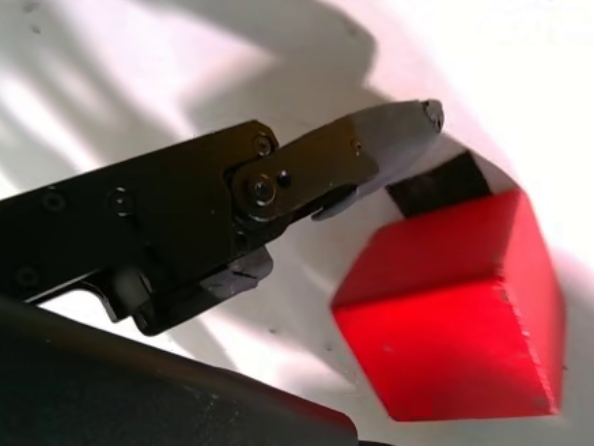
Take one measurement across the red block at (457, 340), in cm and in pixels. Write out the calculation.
Real span ≈ 6.0 cm
Edge pixels: (423, 216), (479, 417)
Span in the image = √((479 - 423)² + (417 - 216)²) = 209 px
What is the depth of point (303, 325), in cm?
21.7
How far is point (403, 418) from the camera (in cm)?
15.7
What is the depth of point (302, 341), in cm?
22.2
